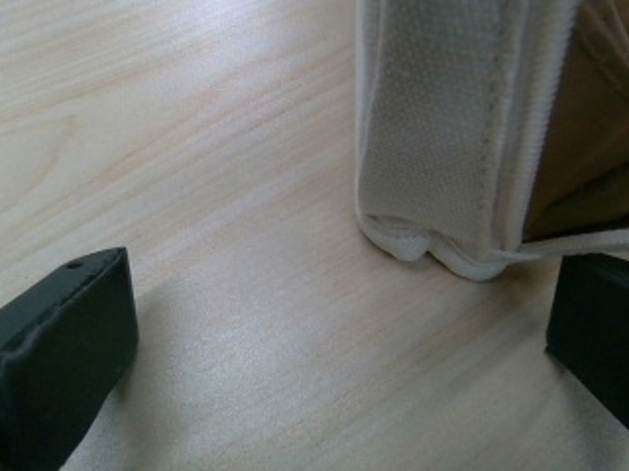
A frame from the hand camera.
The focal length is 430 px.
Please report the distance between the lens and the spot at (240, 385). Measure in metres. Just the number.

0.101

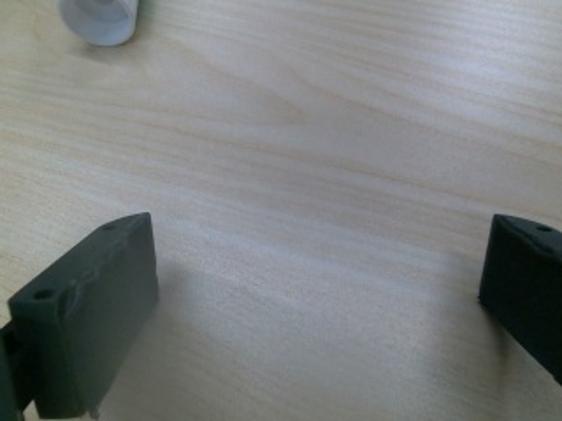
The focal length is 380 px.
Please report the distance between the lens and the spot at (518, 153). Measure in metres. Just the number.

0.127

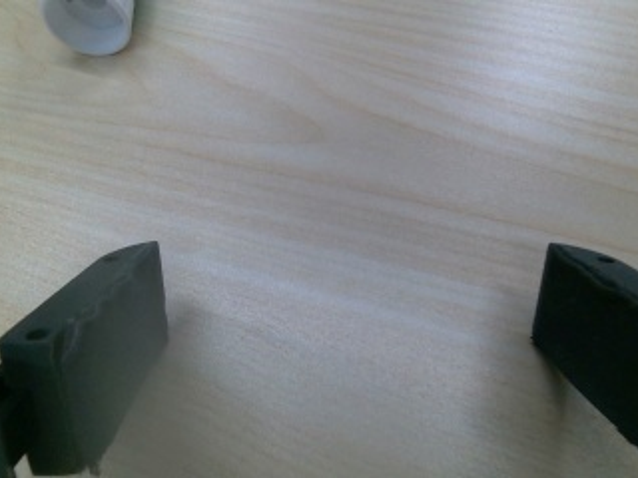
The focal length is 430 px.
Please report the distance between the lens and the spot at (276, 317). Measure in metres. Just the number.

0.107

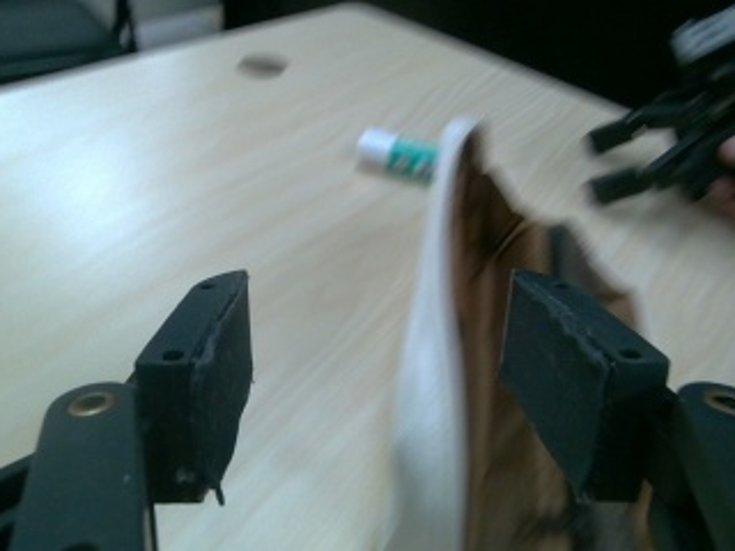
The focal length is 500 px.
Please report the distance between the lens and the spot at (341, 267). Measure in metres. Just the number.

0.323

